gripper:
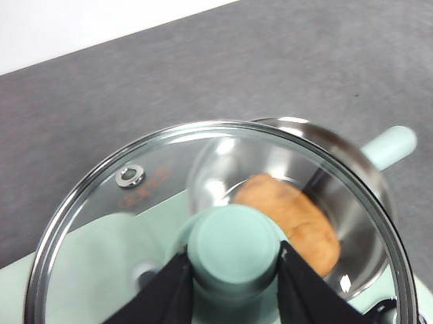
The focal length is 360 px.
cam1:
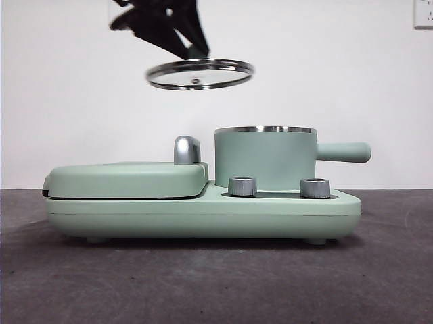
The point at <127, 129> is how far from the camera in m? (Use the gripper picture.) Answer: 0.462 meters.
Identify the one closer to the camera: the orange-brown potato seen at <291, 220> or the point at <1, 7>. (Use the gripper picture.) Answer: The orange-brown potato seen at <291, 220>.
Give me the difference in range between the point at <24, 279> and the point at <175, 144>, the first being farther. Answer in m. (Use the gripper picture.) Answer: 0.091 meters.
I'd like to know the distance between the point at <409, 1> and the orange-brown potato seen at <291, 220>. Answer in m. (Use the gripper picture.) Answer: 0.711 meters.
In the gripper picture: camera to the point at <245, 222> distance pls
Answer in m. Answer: 0.111 meters.
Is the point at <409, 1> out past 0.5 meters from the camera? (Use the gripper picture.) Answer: Yes.
